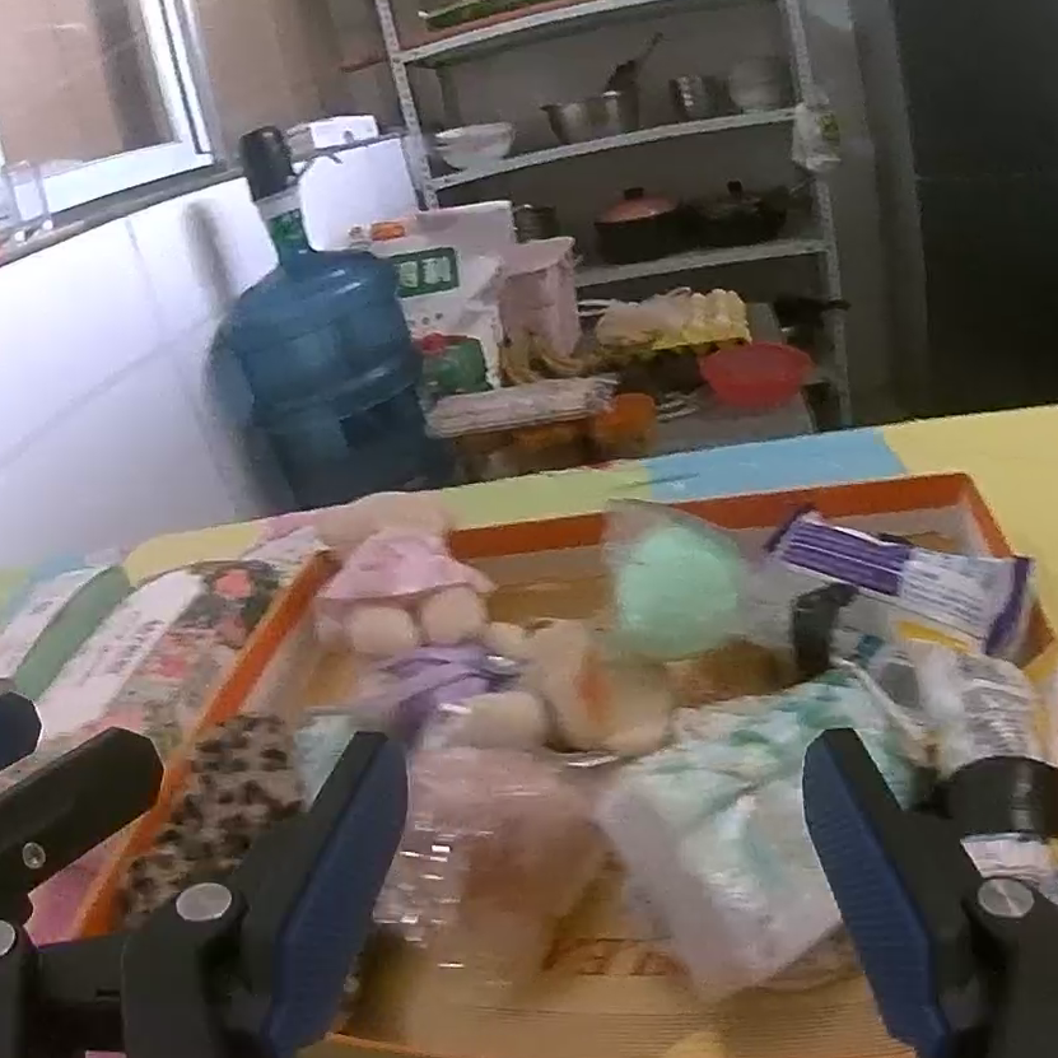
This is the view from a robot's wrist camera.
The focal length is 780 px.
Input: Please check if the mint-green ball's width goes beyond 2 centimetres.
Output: yes
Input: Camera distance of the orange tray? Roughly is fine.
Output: 17 centimetres
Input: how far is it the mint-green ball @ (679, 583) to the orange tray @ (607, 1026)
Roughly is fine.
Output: 13 centimetres
